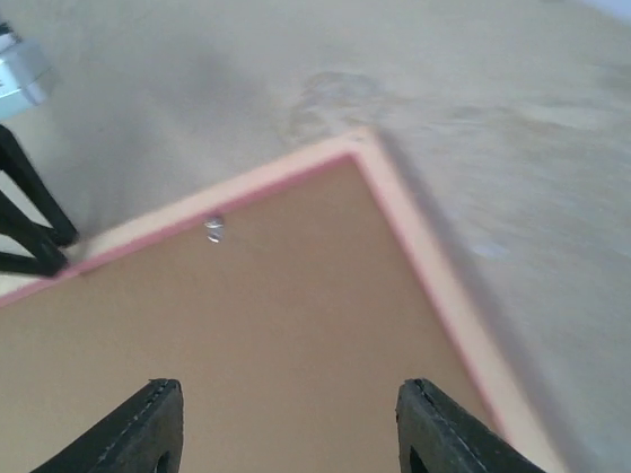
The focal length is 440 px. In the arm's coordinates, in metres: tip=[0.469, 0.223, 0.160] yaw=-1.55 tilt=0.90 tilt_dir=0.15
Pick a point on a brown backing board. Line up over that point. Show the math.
Brown backing board: at (291, 326)
Going straight down, the gripper lands at: (338, 435)
Offset right in the image ≈ -0.025 m
Offset up in the image ≈ 0.058 m
Image right, in the arm's axes = (cos(yaw), sin(yaw)) = (cos(-1.55), sin(-1.55)) = (0.021, -1.000)
Image up, in the arm's axes = (-sin(yaw), cos(yaw)) = (1.000, 0.021)
Move = offset right · image right + offset up · image up = -0.025 · (0.021, -1.000) + 0.058 · (1.000, 0.021) = (0.057, 0.026) m
New position = tip + move = (0.469, 0.223) + (0.057, 0.026) = (0.526, 0.249) m
Distance to move = √(0.057² + 0.026²) = 0.063 m
Lined up to begin with (within 0.02 m)? 0.063 ≥ 0.02, so no
